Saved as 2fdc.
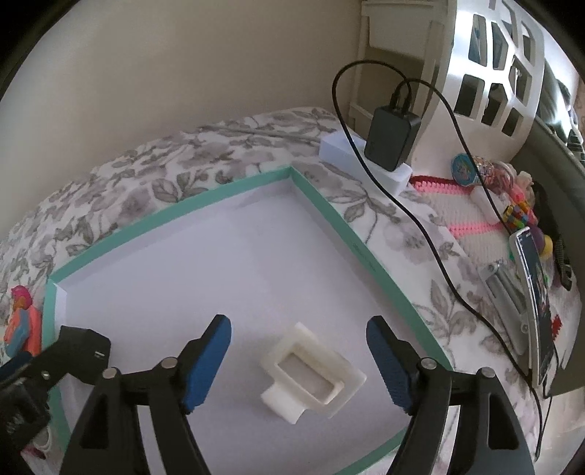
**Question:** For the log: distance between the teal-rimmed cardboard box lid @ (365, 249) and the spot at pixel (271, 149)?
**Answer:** Around 8.0 in

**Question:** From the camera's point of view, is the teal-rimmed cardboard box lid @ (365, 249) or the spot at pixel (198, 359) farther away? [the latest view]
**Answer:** The teal-rimmed cardboard box lid @ (365, 249)

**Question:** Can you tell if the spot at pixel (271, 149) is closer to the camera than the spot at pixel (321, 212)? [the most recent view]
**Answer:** No

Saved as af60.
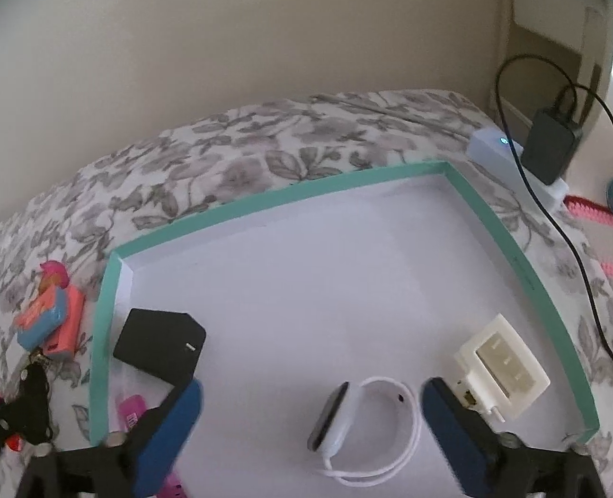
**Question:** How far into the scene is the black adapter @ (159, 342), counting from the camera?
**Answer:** Around 5.8 in

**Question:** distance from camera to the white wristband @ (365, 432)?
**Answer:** Around 5.1 in

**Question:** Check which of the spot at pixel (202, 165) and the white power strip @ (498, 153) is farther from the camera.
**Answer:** The spot at pixel (202, 165)

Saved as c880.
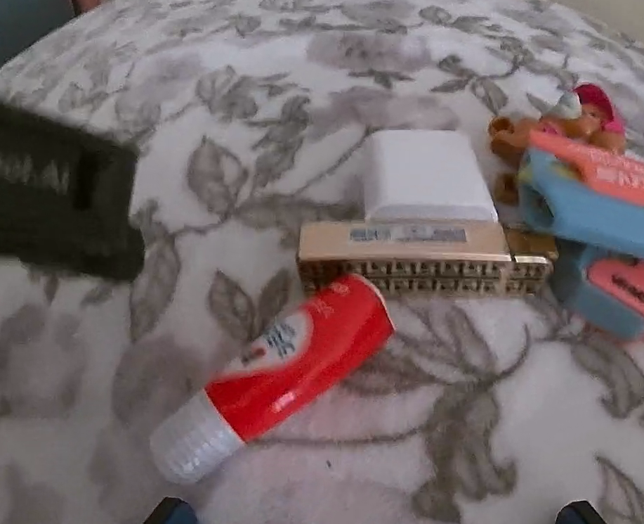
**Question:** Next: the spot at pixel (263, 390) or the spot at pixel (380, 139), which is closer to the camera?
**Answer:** The spot at pixel (263, 390)

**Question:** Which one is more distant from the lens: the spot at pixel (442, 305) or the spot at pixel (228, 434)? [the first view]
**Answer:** The spot at pixel (442, 305)

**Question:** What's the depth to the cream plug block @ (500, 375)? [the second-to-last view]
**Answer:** Around 4.4 in

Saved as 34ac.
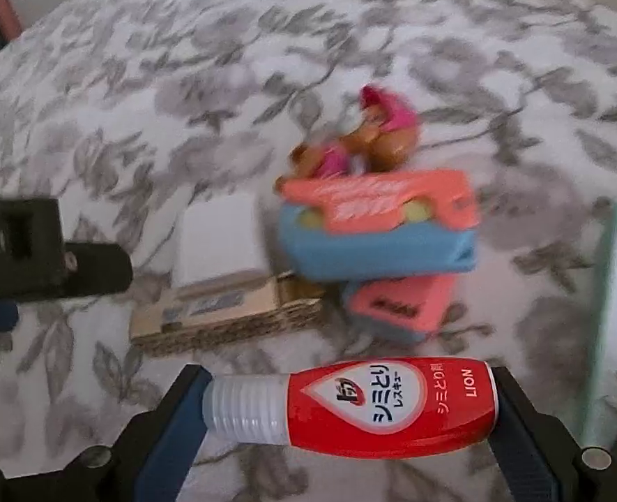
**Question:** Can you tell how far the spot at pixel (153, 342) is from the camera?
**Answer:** Around 6.5 in

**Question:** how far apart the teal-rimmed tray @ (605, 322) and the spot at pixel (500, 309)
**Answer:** Around 1.8 in

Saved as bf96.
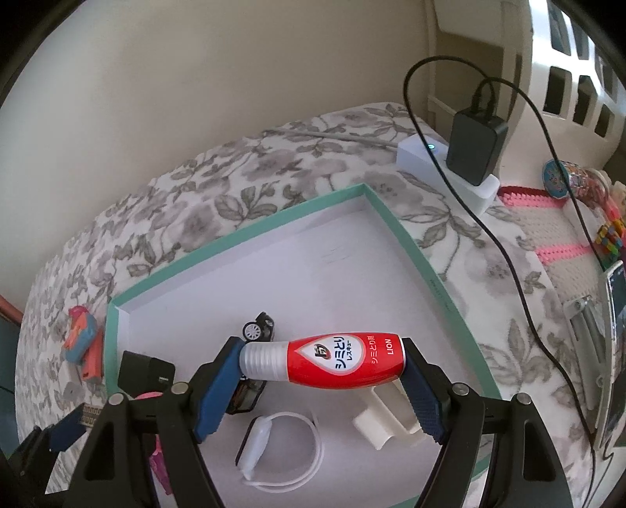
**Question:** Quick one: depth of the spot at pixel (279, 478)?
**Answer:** Around 4.7 in

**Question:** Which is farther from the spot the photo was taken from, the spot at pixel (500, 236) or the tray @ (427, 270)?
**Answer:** The spot at pixel (500, 236)

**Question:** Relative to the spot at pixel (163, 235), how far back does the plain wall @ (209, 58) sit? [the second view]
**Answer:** Around 6.4 in

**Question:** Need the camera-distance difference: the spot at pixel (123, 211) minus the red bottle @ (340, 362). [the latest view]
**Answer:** Around 9.6 in

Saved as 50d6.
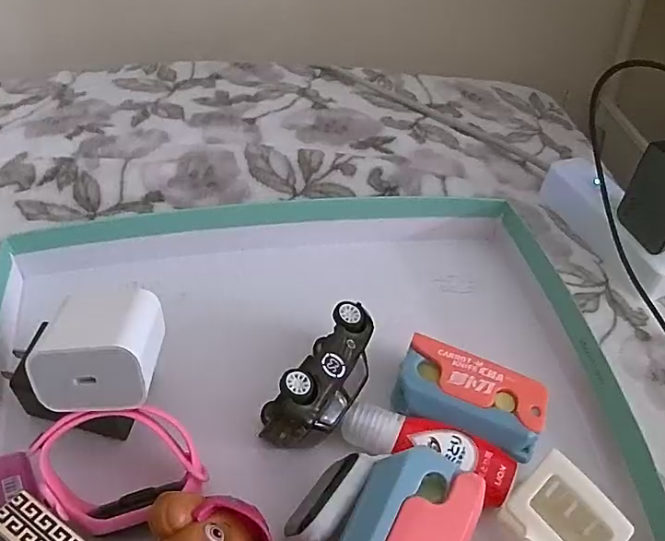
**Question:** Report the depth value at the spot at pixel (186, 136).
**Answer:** Around 15.8 in

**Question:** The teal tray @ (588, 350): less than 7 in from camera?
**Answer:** No

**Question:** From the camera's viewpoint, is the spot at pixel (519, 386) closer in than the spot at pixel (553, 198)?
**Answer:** Yes

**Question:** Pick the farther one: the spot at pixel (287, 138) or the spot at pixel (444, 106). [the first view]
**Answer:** The spot at pixel (287, 138)

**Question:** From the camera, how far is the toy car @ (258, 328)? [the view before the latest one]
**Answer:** Around 5.6 in

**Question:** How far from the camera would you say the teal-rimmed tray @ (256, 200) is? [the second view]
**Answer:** Around 8.5 in

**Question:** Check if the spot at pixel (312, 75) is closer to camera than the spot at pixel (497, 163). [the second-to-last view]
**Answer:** No

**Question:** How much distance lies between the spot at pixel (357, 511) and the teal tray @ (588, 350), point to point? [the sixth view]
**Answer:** Around 6.3 in

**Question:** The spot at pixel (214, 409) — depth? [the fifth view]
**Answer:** Around 3.0 in

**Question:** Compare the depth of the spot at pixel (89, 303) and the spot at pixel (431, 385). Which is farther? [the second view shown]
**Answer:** The spot at pixel (89, 303)

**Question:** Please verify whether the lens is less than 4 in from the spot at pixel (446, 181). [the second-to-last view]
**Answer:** No

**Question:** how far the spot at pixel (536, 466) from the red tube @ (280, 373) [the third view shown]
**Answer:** Around 3.0 in

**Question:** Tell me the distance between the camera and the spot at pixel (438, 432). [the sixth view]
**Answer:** Around 8.6 in

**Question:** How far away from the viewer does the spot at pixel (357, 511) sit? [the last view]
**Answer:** Around 6.9 in

